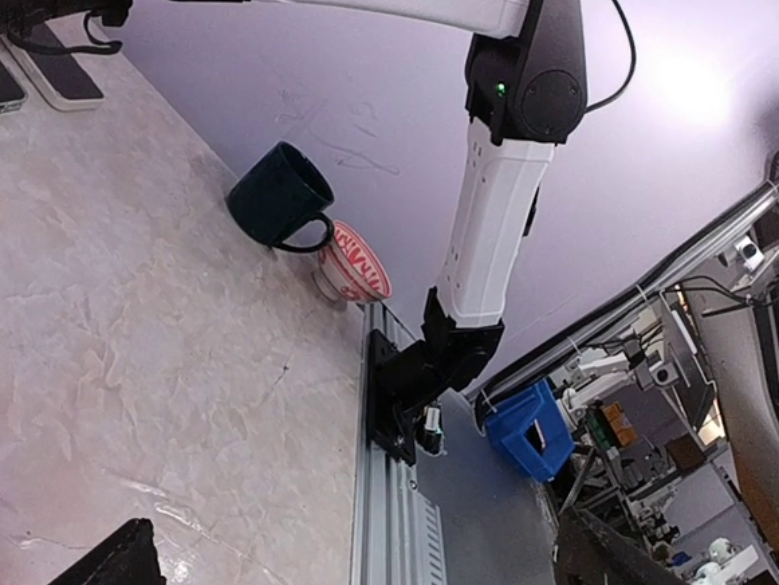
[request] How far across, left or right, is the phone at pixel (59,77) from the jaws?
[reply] 26 centimeters to the left
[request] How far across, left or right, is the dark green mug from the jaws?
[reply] 7 centimeters to the left
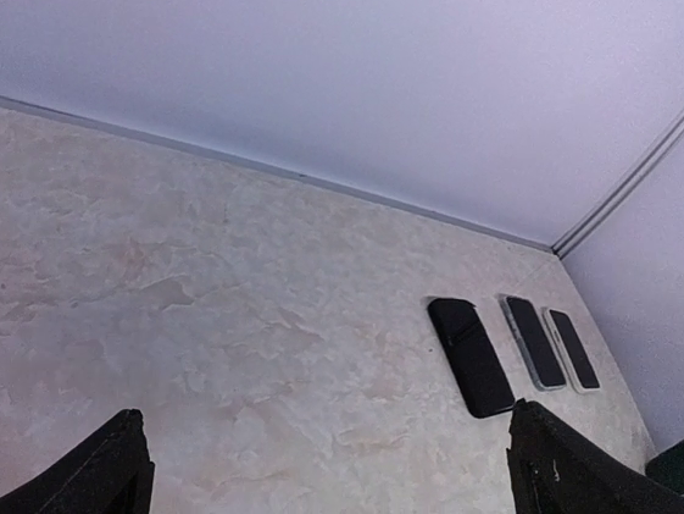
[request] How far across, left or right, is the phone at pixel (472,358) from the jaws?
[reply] 17 centimeters to the right
